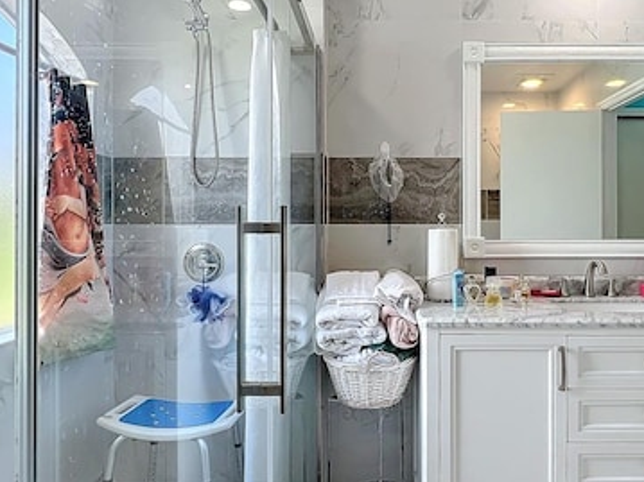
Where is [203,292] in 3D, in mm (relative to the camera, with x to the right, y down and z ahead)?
(-265, 118, 1379)

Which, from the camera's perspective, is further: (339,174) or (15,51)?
(339,174)

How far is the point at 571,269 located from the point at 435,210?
2.08ft

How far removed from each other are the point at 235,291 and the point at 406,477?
1446 mm

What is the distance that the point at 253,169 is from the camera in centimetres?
147

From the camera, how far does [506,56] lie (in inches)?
93.4

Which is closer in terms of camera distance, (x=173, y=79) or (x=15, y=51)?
(x=15, y=51)

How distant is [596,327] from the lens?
5.93 ft

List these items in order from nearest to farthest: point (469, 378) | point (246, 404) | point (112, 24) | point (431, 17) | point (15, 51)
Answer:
point (15, 51), point (112, 24), point (246, 404), point (469, 378), point (431, 17)

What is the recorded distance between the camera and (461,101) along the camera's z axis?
2413mm

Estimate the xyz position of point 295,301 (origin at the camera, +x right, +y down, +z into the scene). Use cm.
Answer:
(-8, 19, 183)

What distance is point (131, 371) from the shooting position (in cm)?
120

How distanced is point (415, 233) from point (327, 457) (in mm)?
1010

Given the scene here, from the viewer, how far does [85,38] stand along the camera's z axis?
1.15m

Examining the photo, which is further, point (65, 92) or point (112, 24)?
point (112, 24)

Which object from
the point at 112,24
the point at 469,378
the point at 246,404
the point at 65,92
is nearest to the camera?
the point at 65,92

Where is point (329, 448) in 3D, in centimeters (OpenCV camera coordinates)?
(4, 88, 249)

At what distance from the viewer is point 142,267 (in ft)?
4.00

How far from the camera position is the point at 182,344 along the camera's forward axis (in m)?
1.34

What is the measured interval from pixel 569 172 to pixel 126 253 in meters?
1.89

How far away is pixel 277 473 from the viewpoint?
1679 mm

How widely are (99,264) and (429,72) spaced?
175cm

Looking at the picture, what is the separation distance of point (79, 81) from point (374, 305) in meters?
1.21
